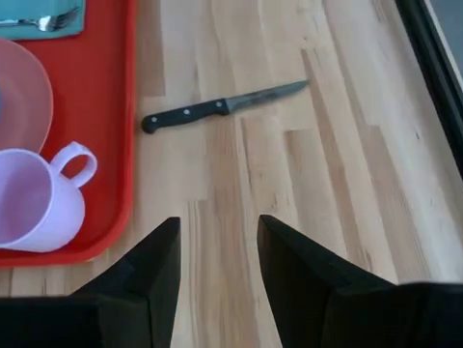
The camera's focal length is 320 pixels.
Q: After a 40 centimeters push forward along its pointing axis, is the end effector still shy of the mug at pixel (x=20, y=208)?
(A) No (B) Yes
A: (A)
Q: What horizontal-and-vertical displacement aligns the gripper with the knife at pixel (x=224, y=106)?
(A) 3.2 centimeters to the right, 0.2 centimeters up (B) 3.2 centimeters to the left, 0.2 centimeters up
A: (A)
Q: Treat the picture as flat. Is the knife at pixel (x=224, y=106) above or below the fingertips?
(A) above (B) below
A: (A)
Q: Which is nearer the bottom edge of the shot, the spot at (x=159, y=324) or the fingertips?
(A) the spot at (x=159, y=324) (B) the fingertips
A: (A)
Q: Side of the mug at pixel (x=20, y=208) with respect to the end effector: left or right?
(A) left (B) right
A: (A)
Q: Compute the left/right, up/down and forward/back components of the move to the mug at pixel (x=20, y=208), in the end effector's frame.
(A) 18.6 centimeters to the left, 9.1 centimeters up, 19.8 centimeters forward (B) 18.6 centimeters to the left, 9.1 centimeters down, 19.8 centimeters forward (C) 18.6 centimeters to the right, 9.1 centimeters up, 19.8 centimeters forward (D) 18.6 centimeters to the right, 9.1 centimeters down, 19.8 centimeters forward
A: (B)
